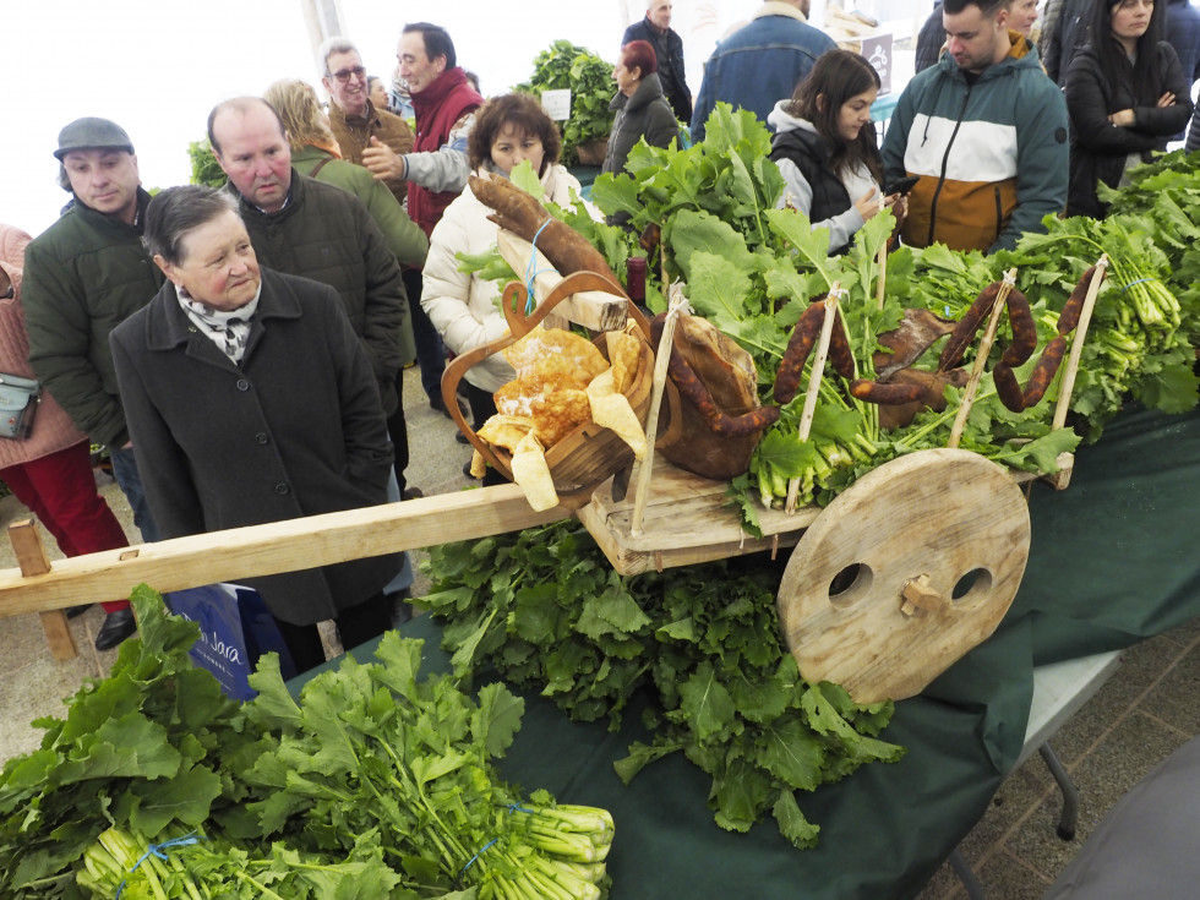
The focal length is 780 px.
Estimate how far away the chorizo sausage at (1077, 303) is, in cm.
171.1
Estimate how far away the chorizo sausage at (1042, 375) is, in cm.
161.9
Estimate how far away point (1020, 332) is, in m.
1.559
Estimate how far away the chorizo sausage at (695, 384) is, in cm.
136.3
